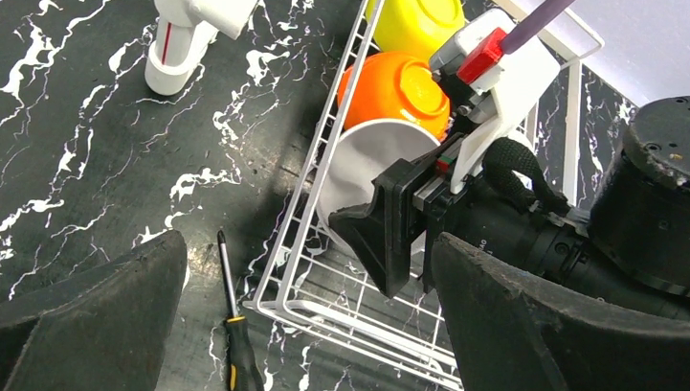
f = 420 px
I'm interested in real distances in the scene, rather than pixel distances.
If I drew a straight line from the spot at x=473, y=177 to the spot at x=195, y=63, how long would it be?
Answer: 250 millimeters
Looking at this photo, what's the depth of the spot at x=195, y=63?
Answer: 342 millimeters
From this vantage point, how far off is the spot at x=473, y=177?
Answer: 220 millimeters
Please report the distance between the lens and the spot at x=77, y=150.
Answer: 310 millimeters
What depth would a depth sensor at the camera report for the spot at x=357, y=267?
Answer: 410 millimeters
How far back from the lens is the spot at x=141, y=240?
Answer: 318 millimeters
